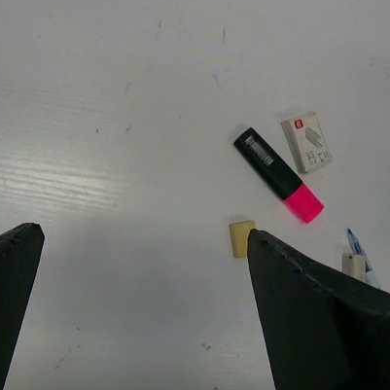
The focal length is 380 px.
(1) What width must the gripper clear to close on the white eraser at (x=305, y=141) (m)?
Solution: Around 0.033 m, I'd say.
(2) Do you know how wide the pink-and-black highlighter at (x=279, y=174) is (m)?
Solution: The pink-and-black highlighter at (x=279, y=174): about 0.027 m.
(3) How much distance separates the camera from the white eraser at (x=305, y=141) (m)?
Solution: I'd estimate 0.363 m.
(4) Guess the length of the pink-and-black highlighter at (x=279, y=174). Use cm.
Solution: It measures roughly 10.6 cm.
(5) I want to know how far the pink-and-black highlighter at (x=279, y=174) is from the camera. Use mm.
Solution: It's roughly 357 mm from the lens.
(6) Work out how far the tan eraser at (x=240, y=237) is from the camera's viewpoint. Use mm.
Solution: 350 mm, roughly.
